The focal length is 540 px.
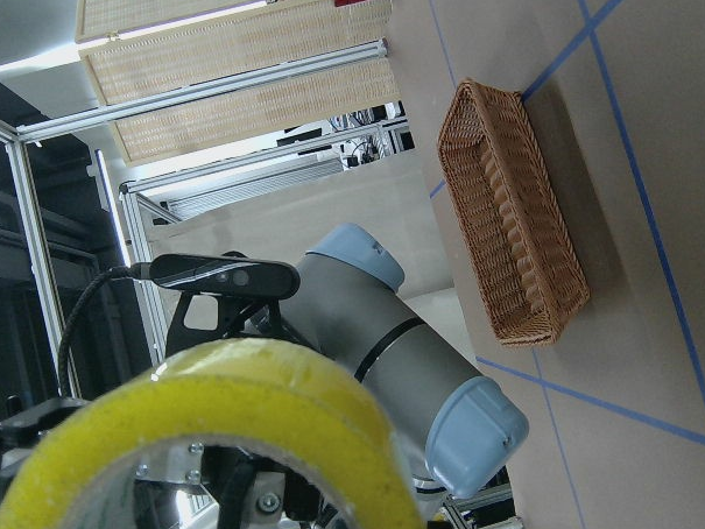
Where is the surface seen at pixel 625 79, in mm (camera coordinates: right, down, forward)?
(239, -162, 471)

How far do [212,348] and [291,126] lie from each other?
1.739 m

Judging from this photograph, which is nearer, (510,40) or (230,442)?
(230,442)

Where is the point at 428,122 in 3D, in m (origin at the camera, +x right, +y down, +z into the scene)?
(0.157, -0.293, 1.112)

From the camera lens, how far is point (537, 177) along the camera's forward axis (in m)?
0.640

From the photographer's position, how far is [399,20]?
1131mm

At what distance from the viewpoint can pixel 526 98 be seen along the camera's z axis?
2.163 ft

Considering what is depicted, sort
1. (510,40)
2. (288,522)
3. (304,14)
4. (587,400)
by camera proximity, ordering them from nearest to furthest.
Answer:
(288,522) < (510,40) < (587,400) < (304,14)

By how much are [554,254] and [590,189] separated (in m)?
0.084

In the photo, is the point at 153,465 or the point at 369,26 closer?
the point at 153,465

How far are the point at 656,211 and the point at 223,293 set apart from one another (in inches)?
15.21

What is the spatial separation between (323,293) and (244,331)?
85 mm

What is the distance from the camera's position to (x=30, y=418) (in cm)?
27.5

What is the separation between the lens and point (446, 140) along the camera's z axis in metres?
0.835

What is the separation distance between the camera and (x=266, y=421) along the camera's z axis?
10.8 cm

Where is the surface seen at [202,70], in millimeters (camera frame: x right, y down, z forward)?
(-467, -603, 1657)

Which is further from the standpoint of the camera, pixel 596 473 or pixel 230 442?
pixel 596 473

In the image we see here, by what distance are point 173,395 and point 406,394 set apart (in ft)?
0.901

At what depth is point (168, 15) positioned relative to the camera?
1596 mm

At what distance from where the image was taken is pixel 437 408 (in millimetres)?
357

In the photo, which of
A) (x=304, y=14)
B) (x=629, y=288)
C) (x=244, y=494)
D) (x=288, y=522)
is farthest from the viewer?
(x=304, y=14)

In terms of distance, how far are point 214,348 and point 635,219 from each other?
492 mm

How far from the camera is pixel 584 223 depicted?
602mm
